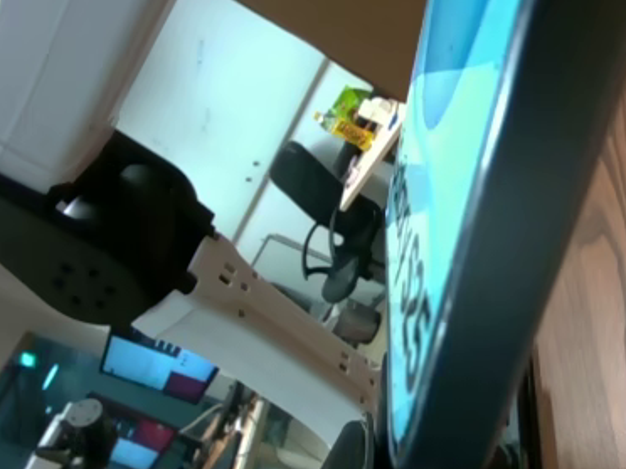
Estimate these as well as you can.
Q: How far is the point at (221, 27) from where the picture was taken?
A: about 275.2 centimetres
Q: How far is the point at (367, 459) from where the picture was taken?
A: about 7.6 centimetres
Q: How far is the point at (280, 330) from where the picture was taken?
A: about 36.6 centimetres
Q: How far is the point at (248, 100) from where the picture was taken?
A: about 292.2 centimetres
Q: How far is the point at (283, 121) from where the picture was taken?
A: about 294.4 centimetres
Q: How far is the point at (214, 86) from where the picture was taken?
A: about 292.2 centimetres
